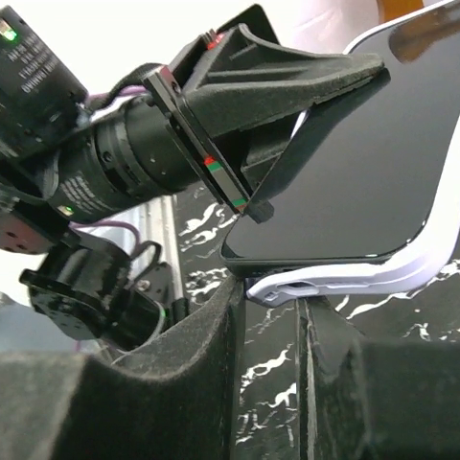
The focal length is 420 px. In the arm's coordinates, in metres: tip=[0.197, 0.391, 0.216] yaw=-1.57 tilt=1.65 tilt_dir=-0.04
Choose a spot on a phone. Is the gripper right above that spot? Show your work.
Phone: at (347, 225)
Spot straight below the gripper: (271, 283)
Offset right in the picture ≈ 0.039 m
Offset up in the picture ≈ -0.017 m, ignoring height (the point only appears above the landing spot because of the viewpoint)
Picture right, in the arm's axes = (cos(yaw), sin(yaw)) = (cos(-1.57), sin(-1.57)) = (0.001, -1.000)
Picture up, in the arm's axes = (-sin(yaw), cos(yaw)) = (1.000, 0.001)
Move = offset right × picture right + offset up × picture up = 0.039 × (0.001, -1.000) + (-0.017) × (1.000, 0.001) = (-0.017, -0.039) m
Target = tip + move = (0.197, 0.391) + (-0.017, -0.039) = (0.180, 0.352) m
Length of the move = √((-0.017)² + (-0.039)²) = 0.043 m
Lined up (within 0.02 m)? 0.043 ≥ 0.02, so no
